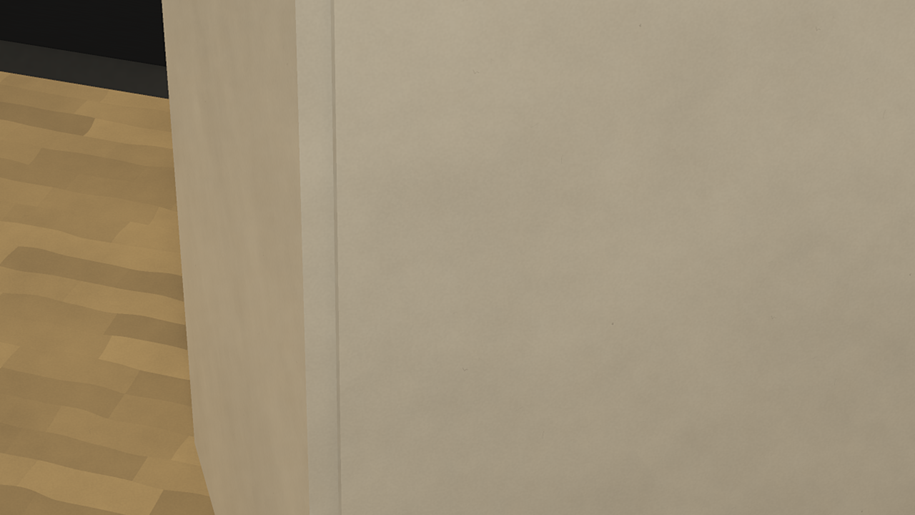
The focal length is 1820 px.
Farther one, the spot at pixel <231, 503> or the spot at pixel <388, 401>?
the spot at pixel <231, 503>
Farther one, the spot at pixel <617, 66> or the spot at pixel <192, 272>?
the spot at pixel <192, 272>
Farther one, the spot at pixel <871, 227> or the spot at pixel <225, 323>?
the spot at pixel <225, 323>
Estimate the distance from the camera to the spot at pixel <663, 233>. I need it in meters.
0.470 m
